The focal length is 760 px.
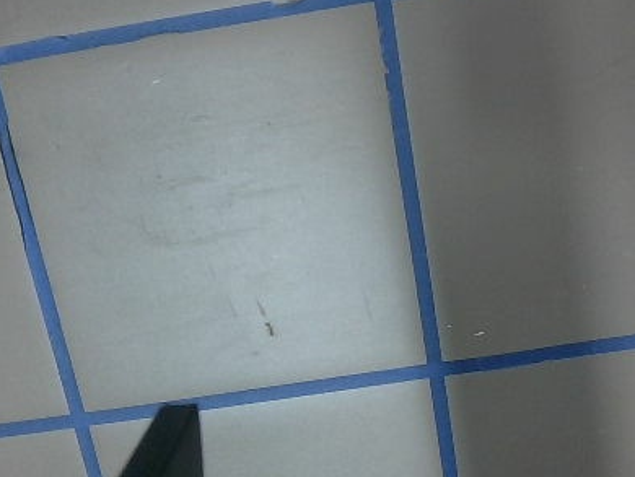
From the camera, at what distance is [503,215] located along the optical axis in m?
0.465

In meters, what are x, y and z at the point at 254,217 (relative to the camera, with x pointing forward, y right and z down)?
(0.478, -0.039, -0.013)

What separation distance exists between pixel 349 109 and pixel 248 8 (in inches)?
3.25

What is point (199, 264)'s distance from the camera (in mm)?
488

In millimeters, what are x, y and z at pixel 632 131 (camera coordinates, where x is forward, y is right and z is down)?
(446, 189, -65)

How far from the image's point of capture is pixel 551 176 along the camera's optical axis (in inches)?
17.97

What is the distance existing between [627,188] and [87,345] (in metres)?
0.358

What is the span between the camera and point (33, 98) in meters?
0.472

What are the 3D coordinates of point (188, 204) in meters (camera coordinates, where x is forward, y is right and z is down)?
(0.480, -0.080, -0.021)

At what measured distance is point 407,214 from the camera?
47.0cm

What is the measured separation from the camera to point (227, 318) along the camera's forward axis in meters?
0.495

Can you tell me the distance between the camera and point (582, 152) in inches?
17.78

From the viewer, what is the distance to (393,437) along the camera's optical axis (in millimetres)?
506

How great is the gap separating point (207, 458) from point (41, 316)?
0.470 feet

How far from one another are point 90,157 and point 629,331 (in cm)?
35.5

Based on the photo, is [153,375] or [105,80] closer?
[105,80]

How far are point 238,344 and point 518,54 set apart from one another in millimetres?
252

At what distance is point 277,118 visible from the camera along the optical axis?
46.2cm

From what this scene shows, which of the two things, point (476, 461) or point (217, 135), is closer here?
point (217, 135)

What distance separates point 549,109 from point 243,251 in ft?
0.679

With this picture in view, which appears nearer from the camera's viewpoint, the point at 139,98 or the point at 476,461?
the point at 139,98
